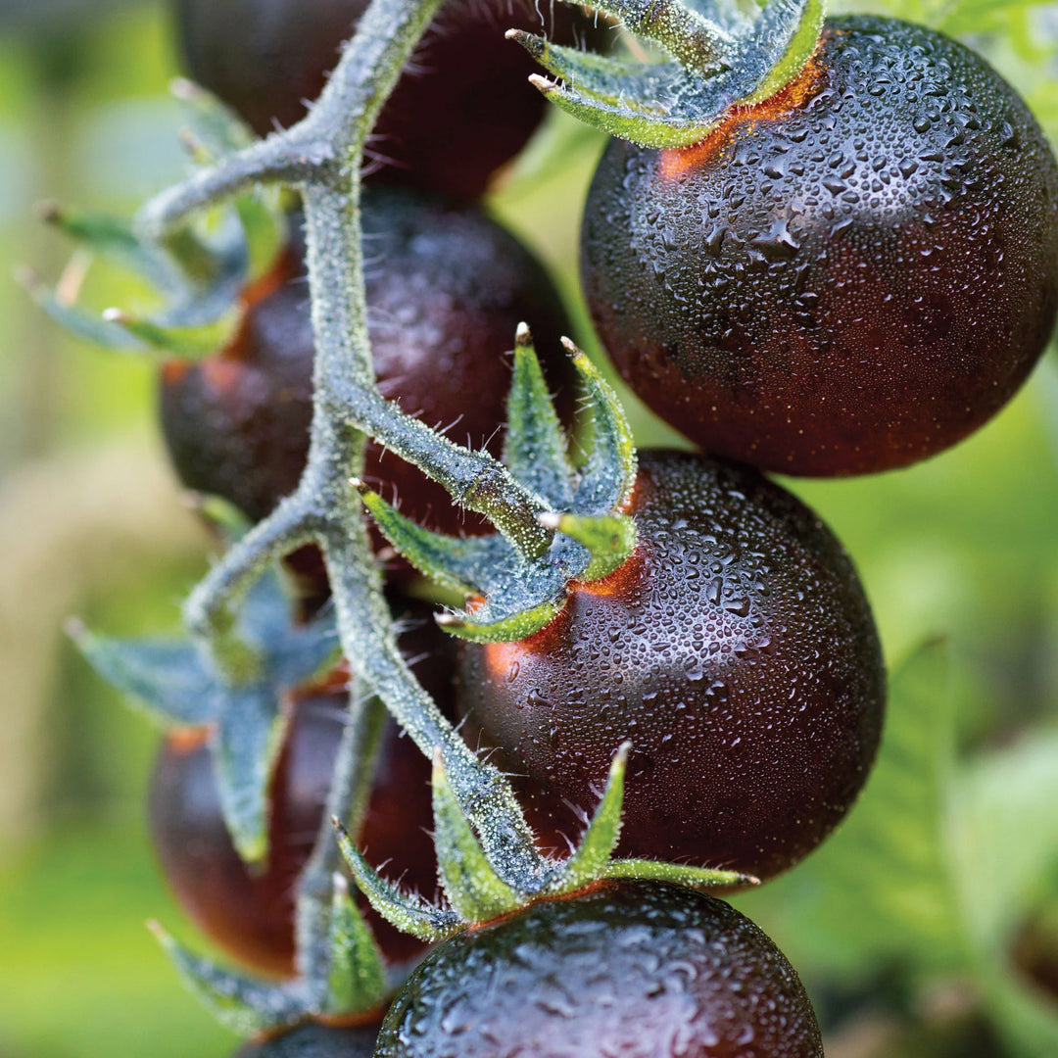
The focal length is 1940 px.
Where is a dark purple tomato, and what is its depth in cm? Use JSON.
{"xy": [697, 680], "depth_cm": 14.4}
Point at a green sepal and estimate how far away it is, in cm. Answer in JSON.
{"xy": [536, 430], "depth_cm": 15.3}
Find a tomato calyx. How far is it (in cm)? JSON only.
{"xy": [511, 895], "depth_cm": 14.0}
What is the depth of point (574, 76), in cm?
14.7
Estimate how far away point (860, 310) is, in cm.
14.6
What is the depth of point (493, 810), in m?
0.14
